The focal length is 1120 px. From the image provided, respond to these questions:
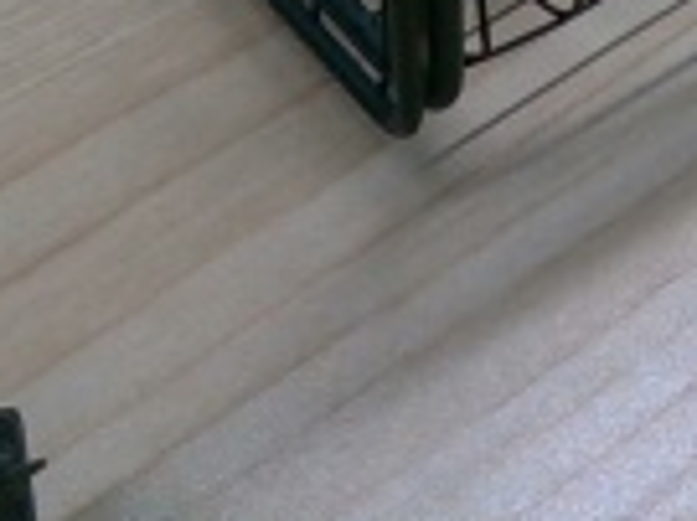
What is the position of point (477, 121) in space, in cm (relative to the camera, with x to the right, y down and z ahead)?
(1.5, -1.5, 12.6)

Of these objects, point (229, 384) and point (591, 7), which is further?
point (591, 7)

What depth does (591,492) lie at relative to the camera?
0.331 ft

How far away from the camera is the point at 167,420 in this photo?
0.360ft

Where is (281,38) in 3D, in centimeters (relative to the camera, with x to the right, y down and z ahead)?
(-0.7, -2.5, 13.6)

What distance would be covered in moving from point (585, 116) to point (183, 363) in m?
0.051

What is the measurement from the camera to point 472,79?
12.9 centimetres

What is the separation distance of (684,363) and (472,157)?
3.3cm

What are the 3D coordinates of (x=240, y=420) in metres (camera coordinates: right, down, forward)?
(-0.010, 0.016, 0.109)

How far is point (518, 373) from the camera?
0.356 ft

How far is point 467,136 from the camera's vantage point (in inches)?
4.91

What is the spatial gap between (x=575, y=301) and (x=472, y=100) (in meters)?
0.028

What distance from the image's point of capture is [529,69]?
0.424 feet

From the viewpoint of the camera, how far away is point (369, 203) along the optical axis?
0.398ft

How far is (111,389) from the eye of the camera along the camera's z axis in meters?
0.112

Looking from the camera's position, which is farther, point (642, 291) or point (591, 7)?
point (591, 7)

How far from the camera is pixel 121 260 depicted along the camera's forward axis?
121 millimetres

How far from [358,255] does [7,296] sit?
36mm

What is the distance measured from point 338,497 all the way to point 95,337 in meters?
0.031

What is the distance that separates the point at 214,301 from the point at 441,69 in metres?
0.033
